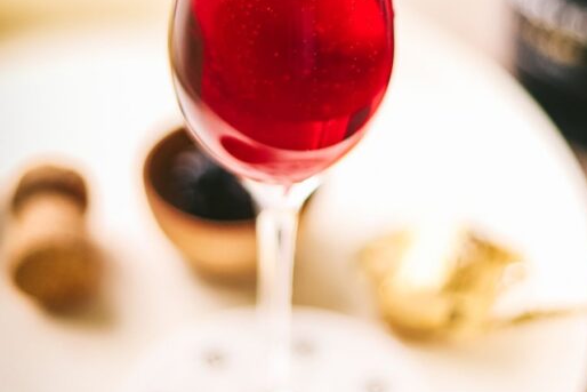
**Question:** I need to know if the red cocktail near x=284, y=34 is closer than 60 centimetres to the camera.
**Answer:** Yes.

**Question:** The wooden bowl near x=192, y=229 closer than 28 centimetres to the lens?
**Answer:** No.

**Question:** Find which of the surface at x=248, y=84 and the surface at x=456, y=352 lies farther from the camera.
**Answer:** The surface at x=456, y=352.

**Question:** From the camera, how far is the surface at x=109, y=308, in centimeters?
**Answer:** 54.8 centimetres.

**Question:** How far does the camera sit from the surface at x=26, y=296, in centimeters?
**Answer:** 54.0 centimetres.

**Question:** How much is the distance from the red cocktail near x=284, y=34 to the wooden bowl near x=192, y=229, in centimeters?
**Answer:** 12.0 centimetres.

